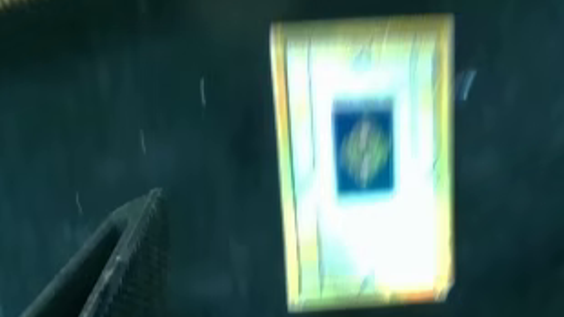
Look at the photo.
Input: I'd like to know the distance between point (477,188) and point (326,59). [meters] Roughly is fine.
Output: about 0.08 m
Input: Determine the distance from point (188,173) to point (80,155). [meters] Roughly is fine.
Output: about 0.04 m
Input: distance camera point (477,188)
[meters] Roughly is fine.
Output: about 0.23 m
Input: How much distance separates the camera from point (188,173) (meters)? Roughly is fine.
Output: about 0.23 m
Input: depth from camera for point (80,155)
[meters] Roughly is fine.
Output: about 0.22 m
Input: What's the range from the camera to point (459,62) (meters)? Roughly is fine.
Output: about 0.22 m
